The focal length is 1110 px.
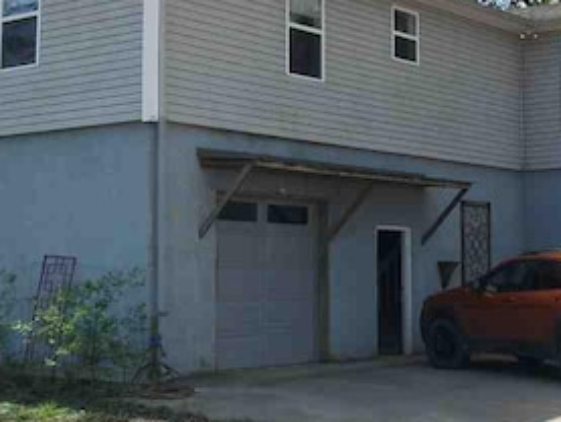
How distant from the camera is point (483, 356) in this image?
16.2 m

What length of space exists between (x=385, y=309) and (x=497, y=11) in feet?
19.0

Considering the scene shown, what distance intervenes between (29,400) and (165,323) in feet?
5.82

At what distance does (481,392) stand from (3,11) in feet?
27.5

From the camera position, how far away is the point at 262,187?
15066 millimetres

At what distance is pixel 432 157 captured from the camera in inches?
704

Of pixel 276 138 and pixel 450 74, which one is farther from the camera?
pixel 450 74

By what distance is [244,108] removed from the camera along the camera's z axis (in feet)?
48.2

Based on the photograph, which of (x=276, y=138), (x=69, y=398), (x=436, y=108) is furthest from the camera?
(x=436, y=108)

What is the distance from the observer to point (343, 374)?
14.7m

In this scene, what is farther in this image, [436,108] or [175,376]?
[436,108]

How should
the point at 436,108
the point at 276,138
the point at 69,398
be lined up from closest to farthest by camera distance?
the point at 69,398 < the point at 276,138 < the point at 436,108

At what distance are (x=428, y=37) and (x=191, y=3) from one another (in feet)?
17.6

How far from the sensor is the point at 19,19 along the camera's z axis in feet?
50.8

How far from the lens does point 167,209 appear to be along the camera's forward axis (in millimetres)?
13566

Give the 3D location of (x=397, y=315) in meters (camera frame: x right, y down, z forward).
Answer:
(1.88, 1.67, 17.67)

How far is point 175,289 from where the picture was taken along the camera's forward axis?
536 inches

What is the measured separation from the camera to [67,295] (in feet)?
43.9

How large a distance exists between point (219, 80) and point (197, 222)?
73.6 inches

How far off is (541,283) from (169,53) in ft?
17.9

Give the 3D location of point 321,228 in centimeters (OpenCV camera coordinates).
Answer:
(60, 25, 1613)

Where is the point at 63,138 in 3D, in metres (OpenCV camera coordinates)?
(-2.78, -0.94, 14.69)
